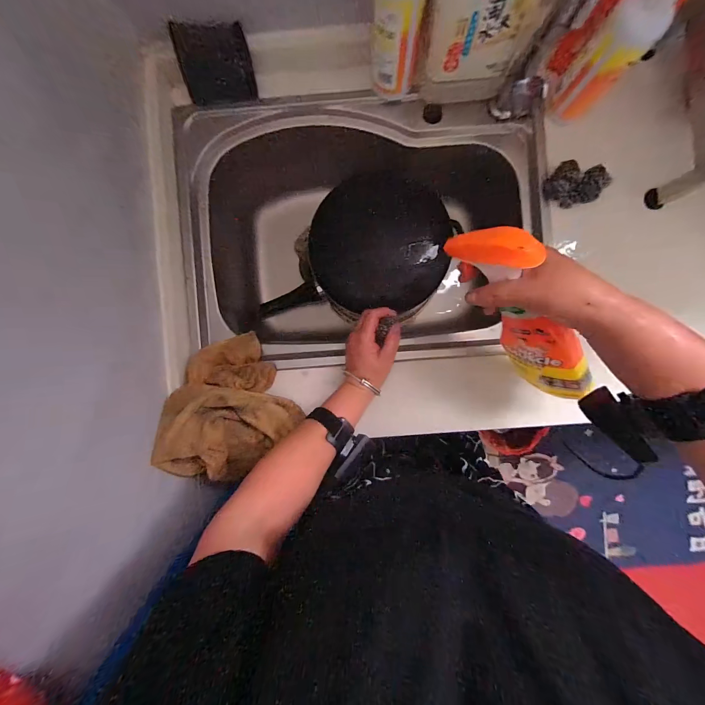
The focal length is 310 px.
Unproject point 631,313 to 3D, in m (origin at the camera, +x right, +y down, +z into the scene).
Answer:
(0.220, -0.031, 0.243)

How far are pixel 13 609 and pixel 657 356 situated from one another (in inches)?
21.77

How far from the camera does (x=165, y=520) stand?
1.374 feet

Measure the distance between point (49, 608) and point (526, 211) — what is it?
0.74 metres

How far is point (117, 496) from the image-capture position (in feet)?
1.17

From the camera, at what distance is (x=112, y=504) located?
0.35 m

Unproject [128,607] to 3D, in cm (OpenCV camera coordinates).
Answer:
(-20.7, 23.5, 28.5)

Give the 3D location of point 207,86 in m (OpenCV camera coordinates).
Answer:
(-0.220, -0.403, 0.466)

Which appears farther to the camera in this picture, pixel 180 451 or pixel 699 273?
pixel 699 273

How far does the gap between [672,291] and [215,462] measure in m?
0.82

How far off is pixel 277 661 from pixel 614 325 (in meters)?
0.45

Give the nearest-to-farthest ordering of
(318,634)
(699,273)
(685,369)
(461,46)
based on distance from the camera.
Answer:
(685,369), (318,634), (461,46), (699,273)

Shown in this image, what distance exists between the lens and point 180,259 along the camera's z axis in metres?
0.48

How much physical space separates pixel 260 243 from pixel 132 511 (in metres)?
0.49

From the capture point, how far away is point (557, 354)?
0.34 metres

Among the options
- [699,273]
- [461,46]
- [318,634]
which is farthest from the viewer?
[699,273]

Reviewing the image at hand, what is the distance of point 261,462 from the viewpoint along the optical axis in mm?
344

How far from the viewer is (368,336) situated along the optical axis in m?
0.42

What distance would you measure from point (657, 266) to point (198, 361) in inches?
31.61

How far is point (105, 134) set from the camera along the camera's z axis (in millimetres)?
383

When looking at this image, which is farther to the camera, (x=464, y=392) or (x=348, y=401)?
(x=464, y=392)

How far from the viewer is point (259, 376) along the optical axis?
45.4cm
